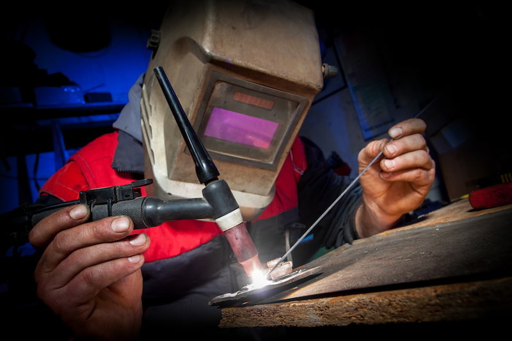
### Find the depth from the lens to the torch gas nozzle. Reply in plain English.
The distance between the lens and the torch gas nozzle is 11.6 in.

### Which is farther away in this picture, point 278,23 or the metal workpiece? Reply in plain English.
Of point 278,23 and the metal workpiece, the camera is farther from point 278,23.

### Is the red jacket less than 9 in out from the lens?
no

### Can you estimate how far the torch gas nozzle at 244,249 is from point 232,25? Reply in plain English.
Going straight from point 232,25 to the torch gas nozzle at 244,249 covers 9.4 in.

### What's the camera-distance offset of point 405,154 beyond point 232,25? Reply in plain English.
The depth offset of point 405,154 relative to point 232,25 is 2.7 in.

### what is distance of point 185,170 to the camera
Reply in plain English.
The distance from the camera to point 185,170 is 15.3 in.

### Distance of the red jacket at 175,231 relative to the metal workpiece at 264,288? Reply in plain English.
The actual distance between the metal workpiece at 264,288 and the red jacket at 175,231 is close to 12.2 in.

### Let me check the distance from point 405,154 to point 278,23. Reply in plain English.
A straight line from point 405,154 to point 278,23 would be 9.3 in long.

